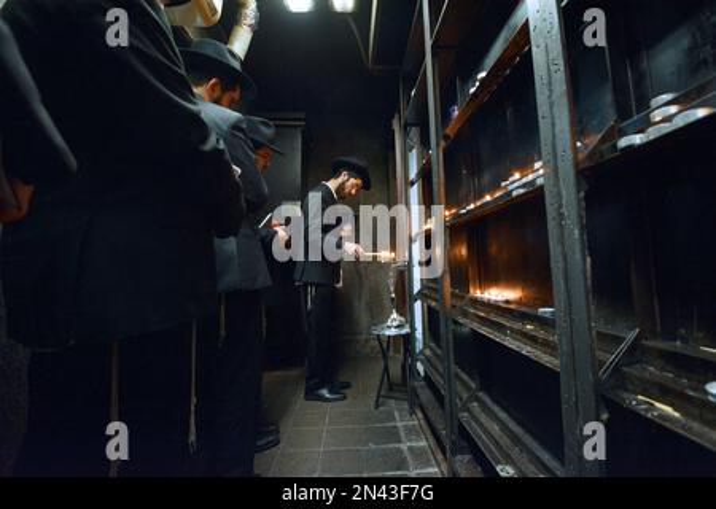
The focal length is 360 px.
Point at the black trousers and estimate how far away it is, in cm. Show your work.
Location: (231, 384)
Opposite edges: (225, 474), (237, 291)
Size in the image = sqrt((237 - 225)^2 + (474 - 291)^2) = 183 px
Actual size: about 72.7 cm
Distance from the camera = focal length * actual size / size in the image = 360 * 72.7 / 183 = 143.0 cm
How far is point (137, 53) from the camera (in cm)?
82.6
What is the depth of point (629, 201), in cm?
102.0
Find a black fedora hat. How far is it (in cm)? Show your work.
Location: (218, 62)
Opposite edges: (183, 48), (256, 89)
Size in the image = sqrt((256 - 183)^2 + (89 - 48)^2) = 84 px
Actual size: about 34.1 cm
Distance from the camera = focal length * actual size / size in the image = 360 * 34.1 / 84 = 146.1 cm
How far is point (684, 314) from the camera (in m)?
0.92
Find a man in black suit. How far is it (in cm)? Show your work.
Location: (233, 272)
Opposite edges: (226, 46), (236, 473)
Size in the image = sqrt((236 - 226)^2 + (473 - 46)^2) = 427 px
Actual size: about 170.4 cm
Distance from the camera = focal length * actual size / size in the image = 360 * 170.4 / 427 = 143.7 cm
